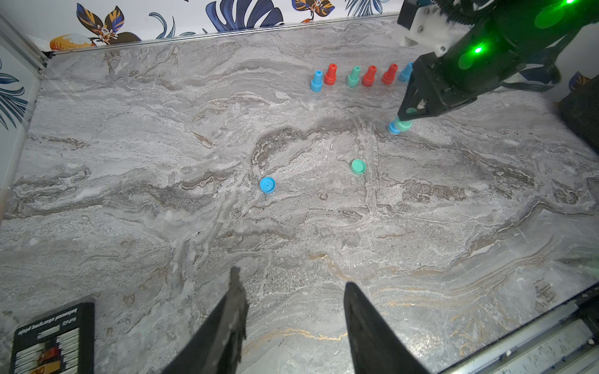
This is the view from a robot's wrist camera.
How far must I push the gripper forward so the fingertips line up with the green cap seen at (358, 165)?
290 millimeters or so.

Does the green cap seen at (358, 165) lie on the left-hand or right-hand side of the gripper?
Right for the green cap seen at (358, 165).

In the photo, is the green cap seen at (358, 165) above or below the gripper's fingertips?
In the photo, the green cap seen at (358, 165) is above the gripper's fingertips.

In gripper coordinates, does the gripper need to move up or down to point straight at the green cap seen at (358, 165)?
Move down.

